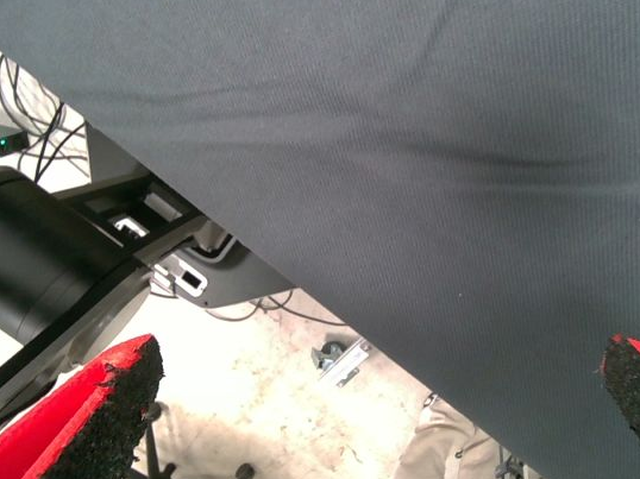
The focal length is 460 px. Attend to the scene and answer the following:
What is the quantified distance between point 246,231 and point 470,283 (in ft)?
0.256

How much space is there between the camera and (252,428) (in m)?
1.651

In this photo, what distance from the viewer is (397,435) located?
1.460m

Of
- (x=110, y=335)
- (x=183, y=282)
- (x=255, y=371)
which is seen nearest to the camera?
(x=110, y=335)

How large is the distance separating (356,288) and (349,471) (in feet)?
5.461

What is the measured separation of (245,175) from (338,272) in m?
0.045

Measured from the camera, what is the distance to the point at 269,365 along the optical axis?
1.483 meters

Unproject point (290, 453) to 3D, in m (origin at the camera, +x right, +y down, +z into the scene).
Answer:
(-0.105, 0.776, 1.654)

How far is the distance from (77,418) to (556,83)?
128 millimetres

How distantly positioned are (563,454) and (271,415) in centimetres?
154.0

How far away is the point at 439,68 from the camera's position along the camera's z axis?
4.81 inches

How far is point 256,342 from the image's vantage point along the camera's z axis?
4.787 feet

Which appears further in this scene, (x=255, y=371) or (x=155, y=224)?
(x=255, y=371)

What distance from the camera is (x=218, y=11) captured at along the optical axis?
0.433 ft

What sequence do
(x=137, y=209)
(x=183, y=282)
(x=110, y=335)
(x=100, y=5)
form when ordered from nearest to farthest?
(x=100, y=5), (x=110, y=335), (x=137, y=209), (x=183, y=282)

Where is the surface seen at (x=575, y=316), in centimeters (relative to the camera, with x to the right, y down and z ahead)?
(8.2, 2.5, 14.2)

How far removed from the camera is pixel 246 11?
0.130 metres

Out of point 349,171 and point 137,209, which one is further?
point 137,209

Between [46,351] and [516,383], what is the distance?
0.355m

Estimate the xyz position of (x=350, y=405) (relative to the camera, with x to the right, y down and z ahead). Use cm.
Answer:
(9.8, 53.3, 145.6)

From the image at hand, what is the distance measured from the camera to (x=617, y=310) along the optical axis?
0.451 ft

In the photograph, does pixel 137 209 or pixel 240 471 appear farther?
pixel 240 471

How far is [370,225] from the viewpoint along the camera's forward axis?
0.148 metres
